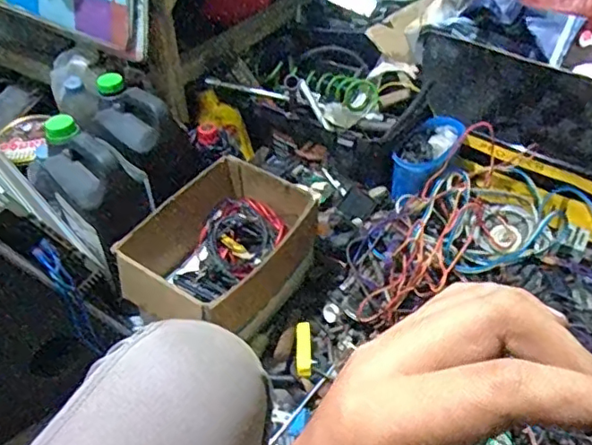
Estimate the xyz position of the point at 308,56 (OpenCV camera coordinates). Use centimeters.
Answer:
(2.7, -36.7, 126.0)

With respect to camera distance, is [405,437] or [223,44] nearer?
[405,437]

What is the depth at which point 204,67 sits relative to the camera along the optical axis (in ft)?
3.887

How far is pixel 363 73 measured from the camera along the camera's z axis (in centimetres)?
120.0

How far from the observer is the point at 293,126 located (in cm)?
115.3

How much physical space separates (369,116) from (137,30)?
480 millimetres

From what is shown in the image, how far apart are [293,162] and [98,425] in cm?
87.8

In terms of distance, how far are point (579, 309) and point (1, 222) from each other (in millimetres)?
827

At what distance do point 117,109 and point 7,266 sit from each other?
1.172ft

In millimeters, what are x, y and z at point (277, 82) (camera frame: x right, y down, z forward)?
(-41, -301, 1222)

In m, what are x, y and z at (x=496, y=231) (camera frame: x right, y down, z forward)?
(0.354, 0.015, 1.019)

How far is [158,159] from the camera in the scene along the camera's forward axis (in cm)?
101.5

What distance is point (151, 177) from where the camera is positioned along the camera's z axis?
101.4 cm

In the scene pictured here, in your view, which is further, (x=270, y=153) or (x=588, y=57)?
(x=270, y=153)

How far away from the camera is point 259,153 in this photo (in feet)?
4.040

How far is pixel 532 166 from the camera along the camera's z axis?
1.046 m

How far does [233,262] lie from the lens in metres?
0.994

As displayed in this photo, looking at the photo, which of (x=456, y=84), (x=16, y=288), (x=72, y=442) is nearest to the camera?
(x=72, y=442)

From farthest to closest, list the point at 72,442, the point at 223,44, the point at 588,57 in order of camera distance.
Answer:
the point at 223,44, the point at 588,57, the point at 72,442

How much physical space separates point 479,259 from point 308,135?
0.420 m

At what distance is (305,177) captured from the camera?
1174mm

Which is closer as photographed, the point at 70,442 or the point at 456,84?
the point at 70,442

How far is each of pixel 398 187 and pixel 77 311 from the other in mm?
614
